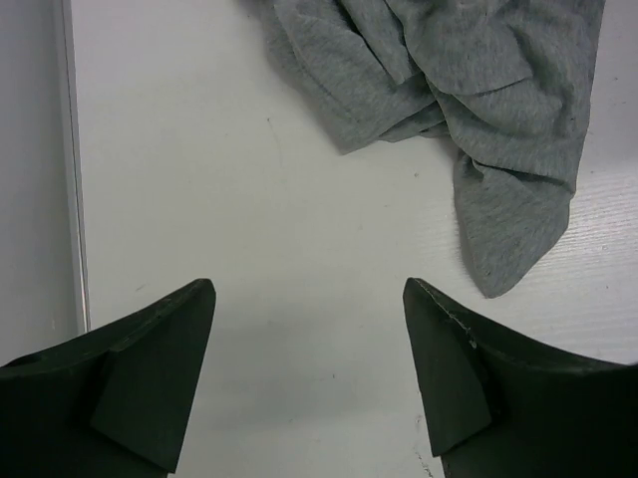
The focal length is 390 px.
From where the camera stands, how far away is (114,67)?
0.356 meters

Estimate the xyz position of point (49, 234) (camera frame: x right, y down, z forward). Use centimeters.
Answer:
(-25.2, -0.6, 35.5)

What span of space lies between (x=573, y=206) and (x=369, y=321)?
0.159m

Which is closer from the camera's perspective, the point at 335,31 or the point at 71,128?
the point at 335,31

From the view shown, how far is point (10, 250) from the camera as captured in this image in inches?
12.93

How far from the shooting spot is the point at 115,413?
0.262 feet

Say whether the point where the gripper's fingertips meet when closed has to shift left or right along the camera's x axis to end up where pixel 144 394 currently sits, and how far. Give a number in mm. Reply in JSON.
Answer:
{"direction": "left", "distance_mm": 37}

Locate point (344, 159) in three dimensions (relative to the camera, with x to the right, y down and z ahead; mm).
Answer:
(16, -62, 298)

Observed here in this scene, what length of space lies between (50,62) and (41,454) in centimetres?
42.7

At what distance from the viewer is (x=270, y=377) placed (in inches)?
11.72

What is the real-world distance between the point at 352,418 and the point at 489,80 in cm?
26.1

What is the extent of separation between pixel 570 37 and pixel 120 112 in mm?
360

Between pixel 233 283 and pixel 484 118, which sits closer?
pixel 484 118

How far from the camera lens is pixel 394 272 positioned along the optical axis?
28.3 cm

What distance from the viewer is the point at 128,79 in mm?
351

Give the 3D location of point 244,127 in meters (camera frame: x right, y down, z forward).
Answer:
(-0.064, -0.093, 0.319)

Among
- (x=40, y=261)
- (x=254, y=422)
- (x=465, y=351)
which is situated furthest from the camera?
(x=40, y=261)

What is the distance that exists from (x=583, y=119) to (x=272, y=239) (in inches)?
9.20

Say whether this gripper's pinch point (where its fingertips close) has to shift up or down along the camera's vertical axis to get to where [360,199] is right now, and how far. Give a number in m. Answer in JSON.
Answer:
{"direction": "up", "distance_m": 0.048}

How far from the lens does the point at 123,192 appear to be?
34.1 cm

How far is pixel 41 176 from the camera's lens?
0.354 m

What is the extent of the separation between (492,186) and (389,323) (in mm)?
120

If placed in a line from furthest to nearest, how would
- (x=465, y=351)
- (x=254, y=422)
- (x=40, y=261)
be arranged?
(x=40, y=261) > (x=254, y=422) > (x=465, y=351)

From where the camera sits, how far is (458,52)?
10.86 inches

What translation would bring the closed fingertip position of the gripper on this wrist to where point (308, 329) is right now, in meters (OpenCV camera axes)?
(-0.005, 0.050, 0.145)

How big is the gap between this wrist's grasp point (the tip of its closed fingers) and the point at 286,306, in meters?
0.156
